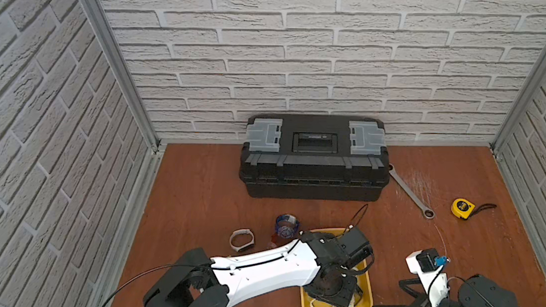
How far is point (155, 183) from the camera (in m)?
1.13
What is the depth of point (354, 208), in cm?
106.4
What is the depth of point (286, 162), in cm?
95.4
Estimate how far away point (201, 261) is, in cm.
47.5
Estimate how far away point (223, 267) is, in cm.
49.4
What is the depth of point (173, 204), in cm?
107.5
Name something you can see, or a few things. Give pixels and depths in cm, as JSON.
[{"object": "silver combination wrench", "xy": [428, 213], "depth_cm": 105.4}]
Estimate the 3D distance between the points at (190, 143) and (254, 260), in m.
0.80
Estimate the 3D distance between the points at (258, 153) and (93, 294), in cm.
56.5
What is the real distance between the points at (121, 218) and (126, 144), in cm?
22.4
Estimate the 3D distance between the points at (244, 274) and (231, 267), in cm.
2.2
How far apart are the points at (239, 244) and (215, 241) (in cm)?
6.6
